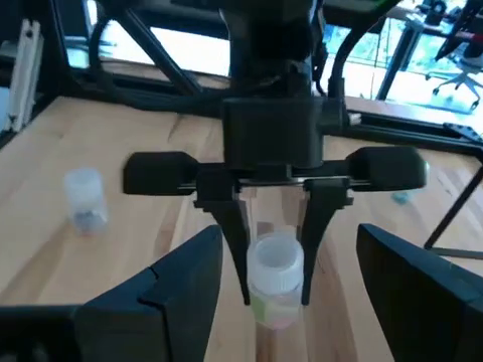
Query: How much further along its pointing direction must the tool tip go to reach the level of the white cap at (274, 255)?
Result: roughly 6.6 cm
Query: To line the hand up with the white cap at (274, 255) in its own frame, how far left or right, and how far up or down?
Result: 0.5 cm to the left, 5.1 cm down
